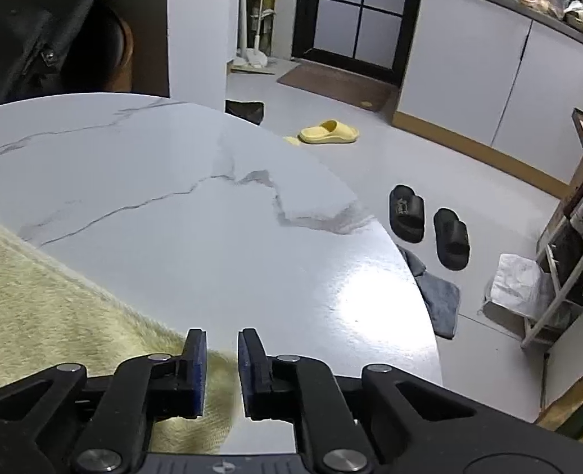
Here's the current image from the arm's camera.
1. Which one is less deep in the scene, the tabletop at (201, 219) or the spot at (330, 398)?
The spot at (330, 398).
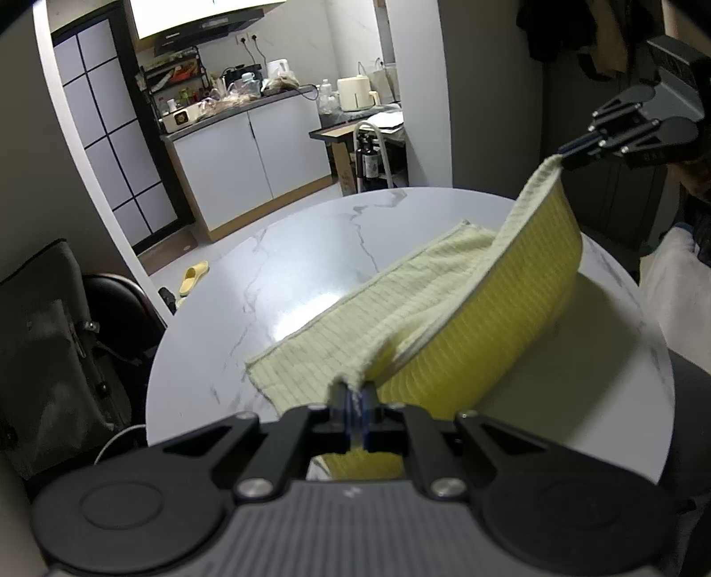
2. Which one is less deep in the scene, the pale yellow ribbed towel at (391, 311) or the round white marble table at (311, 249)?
The pale yellow ribbed towel.
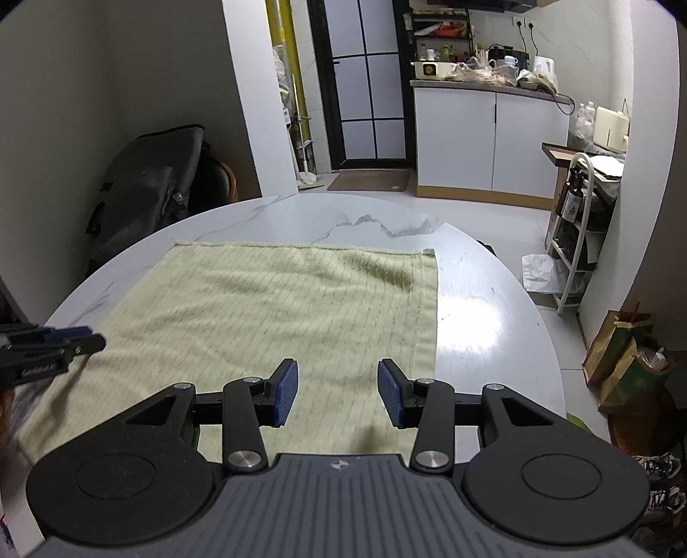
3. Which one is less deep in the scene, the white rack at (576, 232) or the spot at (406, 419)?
The spot at (406, 419).
